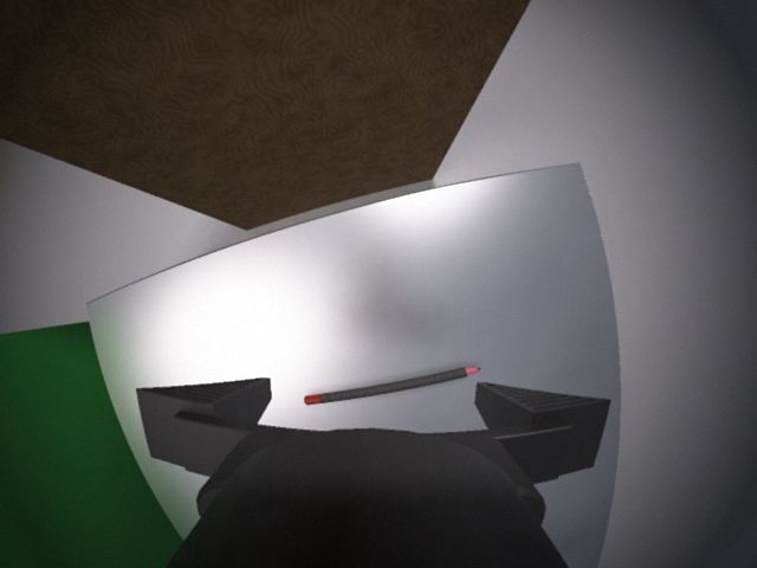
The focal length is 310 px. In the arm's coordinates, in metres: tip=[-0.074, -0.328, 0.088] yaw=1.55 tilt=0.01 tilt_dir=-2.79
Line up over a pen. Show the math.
Pen: pixel (388, 387)
Where the gripper would land: (375, 347)
Offset right in the picture ≈ 0.012 m
Offset up in the picture ≈ -0.031 m
Picture right, in the arm's axes = (cos(yaw), sin(yaw)) = (cos(1.55), sin(1.55)) = (0.021, 1.000)
Picture up, in the arm's axes = (-sin(yaw), cos(yaw)) = (-1.000, 0.021)
Move = offset right × picture right + offset up × picture up = 0.012 × (0.021, 1.000) + (-0.031) × (-1.000, 0.021) = (0.031, 0.011) m
Target = tip + move = (-0.074, -0.328) + (0.031, 0.011) = (-0.043, -0.317) m
Length of the move = √(0.031² + 0.011²) = 0.033 m
Already lined up (within 0.02 m)? 0.033 ≥ 0.02, so no
